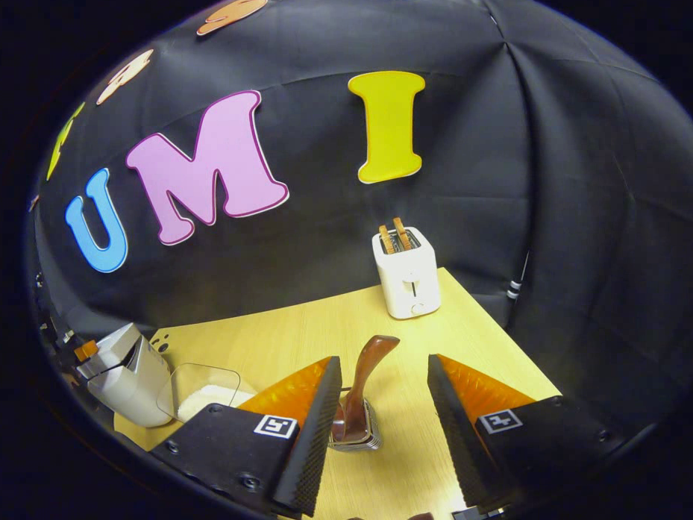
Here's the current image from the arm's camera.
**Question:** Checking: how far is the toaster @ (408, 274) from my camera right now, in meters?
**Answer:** 0.448 meters.

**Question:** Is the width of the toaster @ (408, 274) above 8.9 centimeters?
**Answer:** Yes.

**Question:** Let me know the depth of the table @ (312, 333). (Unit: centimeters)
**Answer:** 52.4 centimeters.

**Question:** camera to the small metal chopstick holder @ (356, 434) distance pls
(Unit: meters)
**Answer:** 0.198 meters.

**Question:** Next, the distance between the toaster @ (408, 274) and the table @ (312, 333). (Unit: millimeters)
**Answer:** 277 millimeters.

